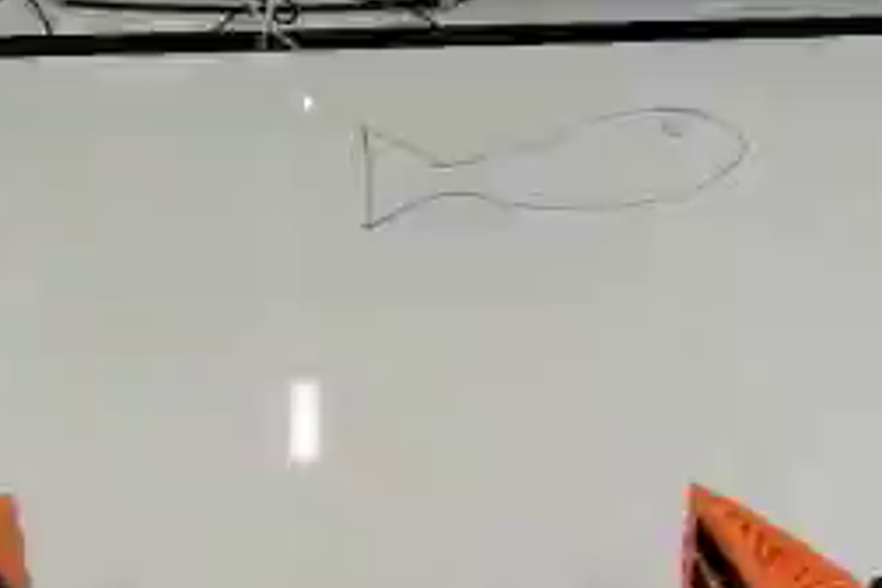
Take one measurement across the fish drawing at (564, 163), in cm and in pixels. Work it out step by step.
Actual span ≈ 23.3 cm
Endpoints: (365, 178), (746, 150)
Span in the image = √((746 - 365)² + (178 - 150)²) = 382 px
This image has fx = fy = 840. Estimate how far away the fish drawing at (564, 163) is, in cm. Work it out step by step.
Distance = focal length × actual span / span in the image = 840 × 23.3 / 382 = 51.2 cm
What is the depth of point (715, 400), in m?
0.344
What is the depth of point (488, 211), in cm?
45.2
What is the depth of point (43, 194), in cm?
46.2
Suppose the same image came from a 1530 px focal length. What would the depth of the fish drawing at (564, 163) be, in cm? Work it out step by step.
Distance = focal length × actual span / span in the image = 1530 × 23.3 / 382 = 93.3 cm
